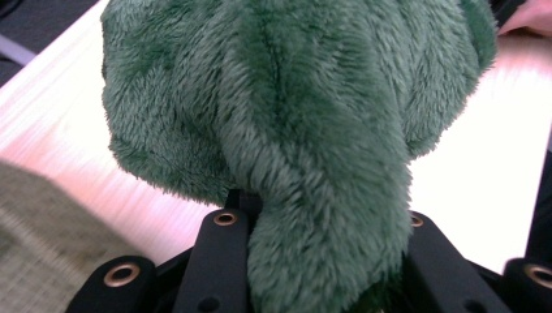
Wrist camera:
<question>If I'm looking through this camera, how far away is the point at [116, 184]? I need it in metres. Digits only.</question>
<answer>0.299</answer>
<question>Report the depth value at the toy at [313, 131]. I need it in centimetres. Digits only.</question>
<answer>6.7</answer>
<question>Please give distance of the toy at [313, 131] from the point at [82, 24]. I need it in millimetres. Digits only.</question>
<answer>462</answer>
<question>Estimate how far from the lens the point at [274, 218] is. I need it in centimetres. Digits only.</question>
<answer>6.8</answer>
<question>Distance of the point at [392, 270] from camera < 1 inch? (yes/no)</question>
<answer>No.</answer>
